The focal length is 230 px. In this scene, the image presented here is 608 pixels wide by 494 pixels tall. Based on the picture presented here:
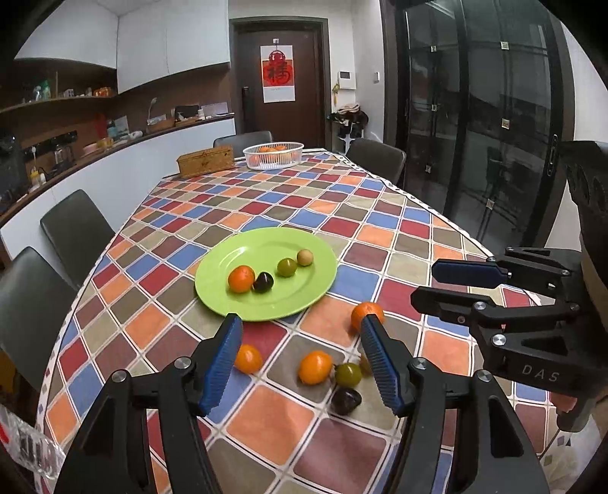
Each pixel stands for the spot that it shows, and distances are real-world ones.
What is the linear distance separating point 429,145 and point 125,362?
1994 millimetres

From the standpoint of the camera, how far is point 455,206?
1334 mm

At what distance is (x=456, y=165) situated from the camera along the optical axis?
1205 millimetres

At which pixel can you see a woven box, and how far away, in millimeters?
(205, 162), 890 millimeters

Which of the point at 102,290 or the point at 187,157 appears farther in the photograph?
the point at 187,157

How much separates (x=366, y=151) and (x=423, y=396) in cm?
95.5

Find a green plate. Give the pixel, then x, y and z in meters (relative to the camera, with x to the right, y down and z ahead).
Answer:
(243,251), at (-0.103, -0.012, 0.408)

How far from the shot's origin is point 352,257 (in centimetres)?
39.4

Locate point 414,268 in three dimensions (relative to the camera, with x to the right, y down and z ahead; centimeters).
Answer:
(18.9, 1.7, 36.1)

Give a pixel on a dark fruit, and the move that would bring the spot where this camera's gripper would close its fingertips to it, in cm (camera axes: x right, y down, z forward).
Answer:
[263,282], offset (-5.2, -0.2, 18.6)

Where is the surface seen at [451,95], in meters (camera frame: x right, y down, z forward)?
(0.999, -1.082, 1.025)

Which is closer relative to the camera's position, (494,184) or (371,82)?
(494,184)

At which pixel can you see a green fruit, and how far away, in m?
(348,374), 0.205 m

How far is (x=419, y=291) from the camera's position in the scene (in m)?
0.132

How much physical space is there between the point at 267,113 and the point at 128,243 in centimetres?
215.6

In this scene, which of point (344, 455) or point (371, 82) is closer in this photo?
point (344, 455)

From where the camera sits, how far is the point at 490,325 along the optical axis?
7.8cm

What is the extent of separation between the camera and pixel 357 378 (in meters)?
0.206

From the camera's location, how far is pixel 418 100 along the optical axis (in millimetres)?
1357

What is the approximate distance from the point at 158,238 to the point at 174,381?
523 millimetres

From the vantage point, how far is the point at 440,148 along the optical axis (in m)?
1.336
